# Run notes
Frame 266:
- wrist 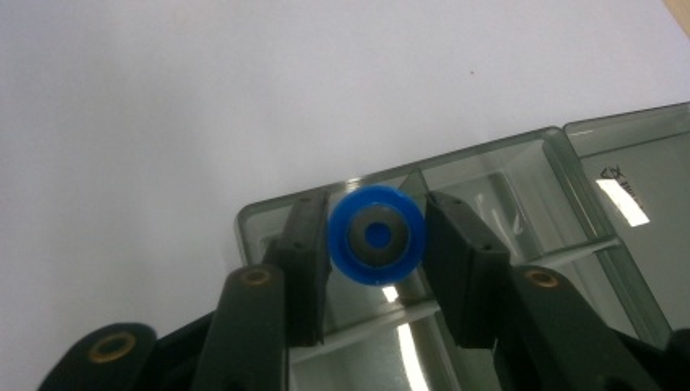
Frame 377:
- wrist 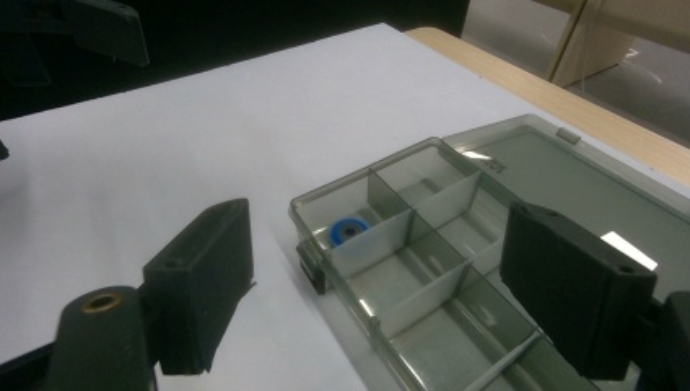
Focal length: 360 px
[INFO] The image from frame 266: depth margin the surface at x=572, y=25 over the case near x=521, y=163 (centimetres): 5.3
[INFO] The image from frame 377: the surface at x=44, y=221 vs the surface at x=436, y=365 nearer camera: surface at x=436, y=365
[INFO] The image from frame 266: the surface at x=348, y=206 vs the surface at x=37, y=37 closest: surface at x=348, y=206
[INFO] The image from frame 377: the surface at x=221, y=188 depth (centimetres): 30.4
